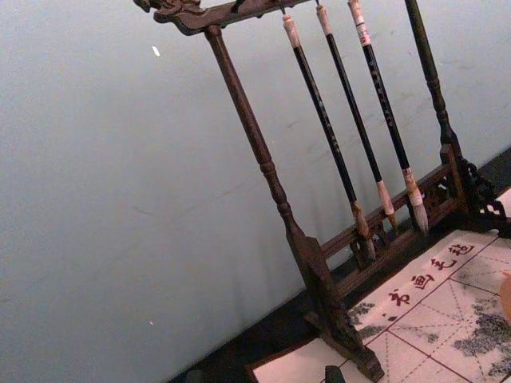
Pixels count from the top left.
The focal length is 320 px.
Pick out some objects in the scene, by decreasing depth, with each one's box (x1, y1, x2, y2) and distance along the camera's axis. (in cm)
dark wooden brush stand: [135, 0, 511, 381]; 33.1 cm
calligraphy brush: [348, 0, 428, 235]; 30.5 cm
calligraphy brush: [281, 6, 375, 260]; 28.1 cm
white calligraphy mat: [252, 231, 511, 383]; 25.1 cm

